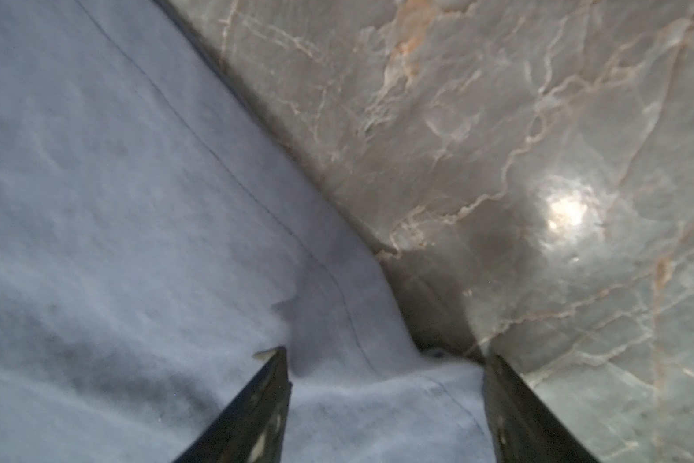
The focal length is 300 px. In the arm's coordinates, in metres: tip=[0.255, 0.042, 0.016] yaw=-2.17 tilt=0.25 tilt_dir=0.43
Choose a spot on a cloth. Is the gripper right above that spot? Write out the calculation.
Cloth: pixel (96, 81)
Where the gripper would land: (390, 347)
Gap right in the picture ≈ -0.084 m
Gap up in the picture ≈ 0.081 m
Picture right, in the arm's axes = (cos(yaw), sin(yaw)) = (cos(-2.17), sin(-2.17)) = (-0.564, -0.826)
Picture up, in the arm's axes = (-sin(yaw), cos(yaw)) = (0.826, -0.564)
Move = gap right × picture right + gap up × picture up = -0.084 × (-0.564, -0.826) + 0.081 × (0.826, -0.564) = (0.114, 0.024) m
New position = tip + move = (0.255, 0.042) + (0.114, 0.024) = (0.369, 0.066) m
Distance to move = √(0.114² + 0.024²) = 0.116 m
Lined up (within 0.02 m)? 0.116 ≥ 0.02, so no
